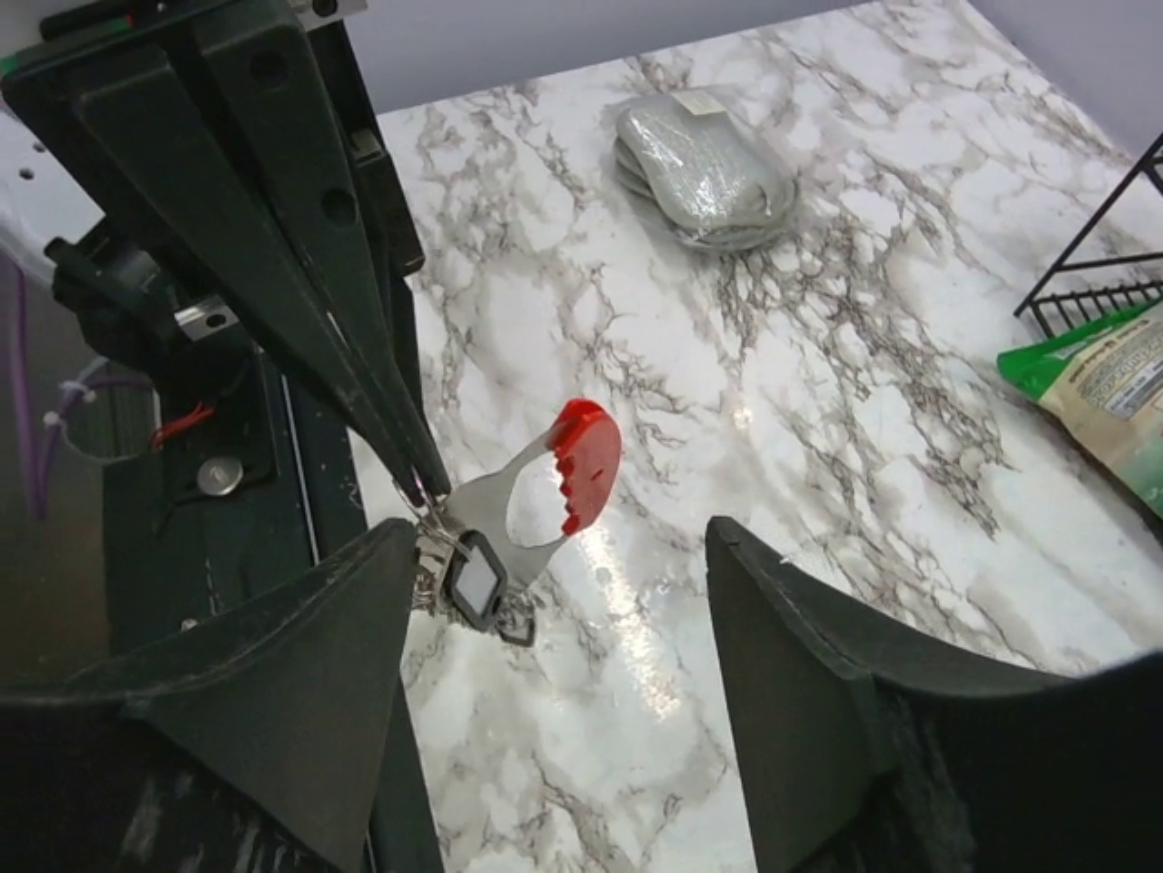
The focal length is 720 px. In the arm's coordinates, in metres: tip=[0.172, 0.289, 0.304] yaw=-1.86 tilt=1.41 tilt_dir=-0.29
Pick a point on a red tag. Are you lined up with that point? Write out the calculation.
Red tag: at (587, 437)
Going straight down, the gripper lands at: (573, 742)
Error right in the picture ≈ 0.007 m
Error up in the picture ≈ 0.064 m
Picture right, in the arm's axes = (cos(yaw), sin(yaw)) = (cos(-1.86), sin(-1.86)) = (-0.285, -0.958)
Picture up, in the arm's axes = (-sin(yaw), cos(yaw)) = (0.958, -0.285)
Move = error right × picture right + error up × picture up = 0.007 × (-0.285, -0.958) + 0.064 × (0.958, -0.285) = (0.059, -0.025) m
Target = tip + move = (0.172, 0.289) + (0.059, -0.025) = (0.231, 0.264) m
Distance to move = √(0.059² + (-0.025)²) = 0.064 m
Lined up (within 0.02 m)? 0.064 ≥ 0.02, so no
